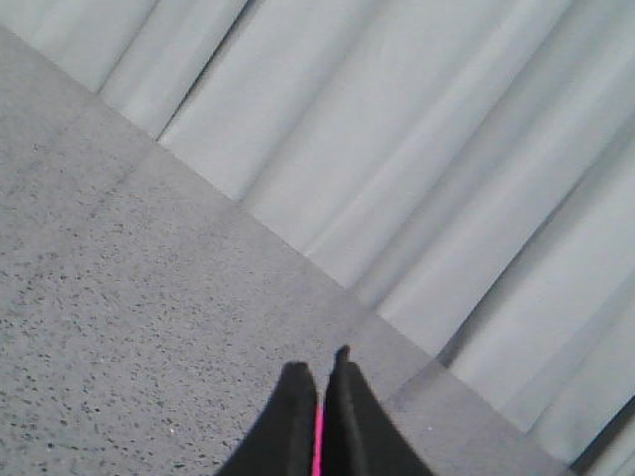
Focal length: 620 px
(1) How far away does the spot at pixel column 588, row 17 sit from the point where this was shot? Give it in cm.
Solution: 65 cm.
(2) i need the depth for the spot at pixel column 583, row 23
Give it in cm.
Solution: 65 cm.
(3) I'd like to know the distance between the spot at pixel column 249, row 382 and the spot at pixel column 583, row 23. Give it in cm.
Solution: 52 cm.
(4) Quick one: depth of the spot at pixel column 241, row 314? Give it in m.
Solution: 0.44 m.
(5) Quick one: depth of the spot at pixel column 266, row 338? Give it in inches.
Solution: 17 in.
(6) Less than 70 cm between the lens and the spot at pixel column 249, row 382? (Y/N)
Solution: Y.
